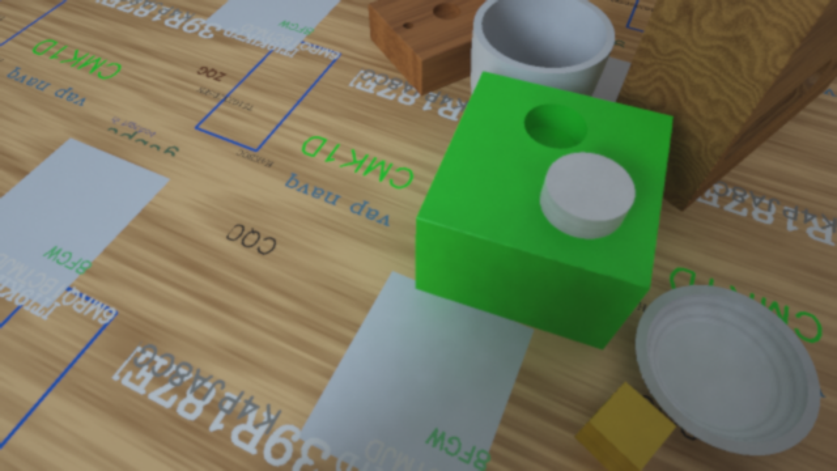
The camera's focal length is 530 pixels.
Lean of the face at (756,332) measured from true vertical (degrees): 44°
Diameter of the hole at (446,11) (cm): 2 cm
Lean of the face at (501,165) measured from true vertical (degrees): 90°
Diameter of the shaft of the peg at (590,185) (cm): 3 cm
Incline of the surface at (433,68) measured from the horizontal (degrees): 90°
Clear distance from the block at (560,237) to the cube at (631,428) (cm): 2 cm
